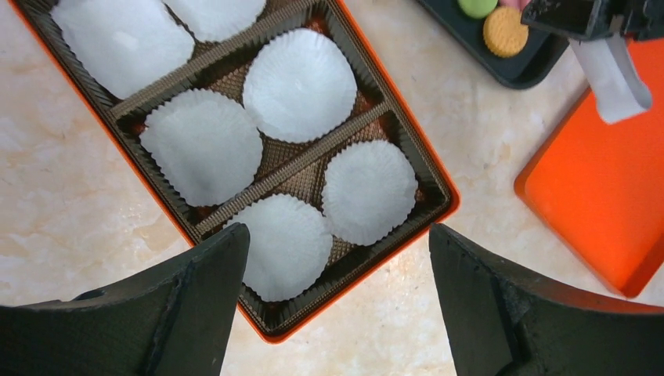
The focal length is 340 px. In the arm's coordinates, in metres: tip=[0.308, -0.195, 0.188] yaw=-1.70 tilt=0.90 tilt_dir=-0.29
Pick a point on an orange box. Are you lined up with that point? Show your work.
Orange box: at (407, 132)
Going straight down, the gripper lands at: (301, 213)
Offset right in the image ~ 0.086 m
Offset up in the image ~ 0.070 m
Image right, in the arm's axes = (cos(yaw), sin(yaw)) = (cos(-1.70), sin(-1.70)) = (-0.129, -0.992)
Image up, in the arm's axes = (-sin(yaw), cos(yaw)) = (0.992, -0.129)
Move = offset right * image right + offset up * image up = 0.086 * (-0.129, -0.992) + 0.070 * (0.992, -0.129) = (0.058, -0.094) m
New position = tip + move = (0.308, -0.195) + (0.058, -0.094) = (0.366, -0.289) m
Length of the move = sqrt(0.058**2 + (-0.094)**2) = 0.110 m
Lined up (within 0.02 m)? 0.110 >= 0.02, so no
